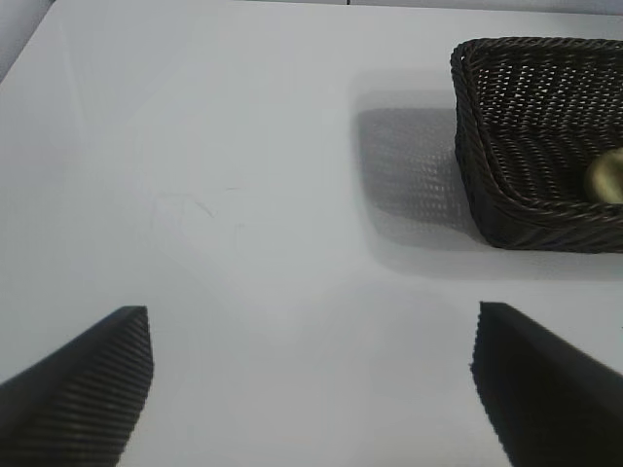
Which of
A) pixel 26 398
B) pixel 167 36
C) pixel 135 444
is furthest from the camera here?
pixel 167 36

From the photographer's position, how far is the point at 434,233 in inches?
15.19

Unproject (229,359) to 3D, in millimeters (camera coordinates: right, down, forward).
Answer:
(-54, 85, 310)

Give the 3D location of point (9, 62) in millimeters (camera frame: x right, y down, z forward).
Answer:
(-317, -163, 522)

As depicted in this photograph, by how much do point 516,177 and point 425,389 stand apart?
0.723 feet

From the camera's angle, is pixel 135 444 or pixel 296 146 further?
pixel 296 146

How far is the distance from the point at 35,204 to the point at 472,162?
0.32 meters

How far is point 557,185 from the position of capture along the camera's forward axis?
1.422ft

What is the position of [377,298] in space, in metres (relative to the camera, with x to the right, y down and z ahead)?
(0.041, 0.053, 0.344)

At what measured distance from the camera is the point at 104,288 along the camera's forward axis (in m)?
0.34

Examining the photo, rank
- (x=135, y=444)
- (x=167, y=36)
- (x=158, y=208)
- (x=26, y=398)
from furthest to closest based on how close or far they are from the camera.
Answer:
(x=167, y=36) → (x=158, y=208) → (x=135, y=444) → (x=26, y=398)

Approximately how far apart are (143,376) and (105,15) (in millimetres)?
525

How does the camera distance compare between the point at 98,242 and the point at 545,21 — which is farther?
the point at 545,21

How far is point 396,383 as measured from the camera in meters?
0.31

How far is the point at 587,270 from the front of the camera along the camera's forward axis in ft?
1.22

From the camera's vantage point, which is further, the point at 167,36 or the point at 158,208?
the point at 167,36

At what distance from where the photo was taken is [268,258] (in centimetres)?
35.8

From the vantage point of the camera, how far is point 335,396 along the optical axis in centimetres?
29.9

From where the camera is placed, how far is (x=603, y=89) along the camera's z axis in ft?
1.49

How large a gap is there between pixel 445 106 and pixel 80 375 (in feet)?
1.48

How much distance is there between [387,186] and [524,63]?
16.1cm

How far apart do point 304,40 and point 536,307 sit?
356mm

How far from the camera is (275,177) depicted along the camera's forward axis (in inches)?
16.20
